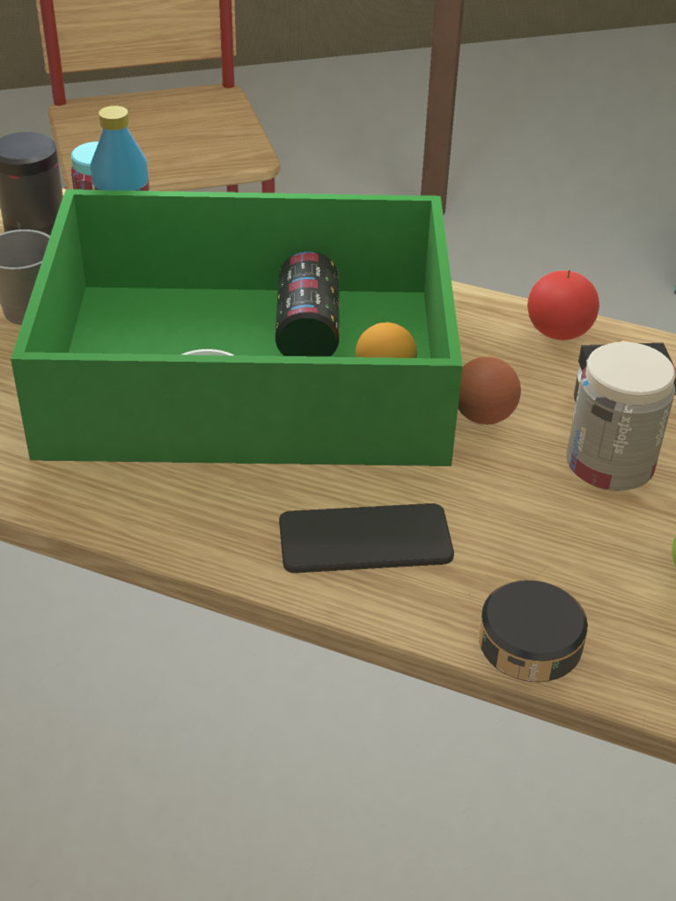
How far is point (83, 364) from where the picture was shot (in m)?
1.097

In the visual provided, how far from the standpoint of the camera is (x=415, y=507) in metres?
1.123

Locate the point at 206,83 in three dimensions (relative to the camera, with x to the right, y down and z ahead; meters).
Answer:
(-0.413, -1.152, 3.882)

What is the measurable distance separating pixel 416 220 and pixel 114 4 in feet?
5.170

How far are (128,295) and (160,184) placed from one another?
1172 mm

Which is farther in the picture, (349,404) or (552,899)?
(552,899)

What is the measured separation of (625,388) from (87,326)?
582mm

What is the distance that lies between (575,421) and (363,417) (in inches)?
7.70

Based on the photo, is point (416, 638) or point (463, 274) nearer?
point (416, 638)

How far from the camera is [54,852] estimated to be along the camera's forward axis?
1.868 m

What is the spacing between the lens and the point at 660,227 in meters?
3.282

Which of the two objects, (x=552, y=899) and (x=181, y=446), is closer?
(x=181, y=446)

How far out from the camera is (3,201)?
1429 mm

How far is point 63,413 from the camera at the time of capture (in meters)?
1.134

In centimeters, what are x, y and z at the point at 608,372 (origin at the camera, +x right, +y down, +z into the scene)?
(24.0, -6.9, 109.9)

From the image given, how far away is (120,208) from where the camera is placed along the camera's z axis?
1323mm

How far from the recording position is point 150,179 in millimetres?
2489
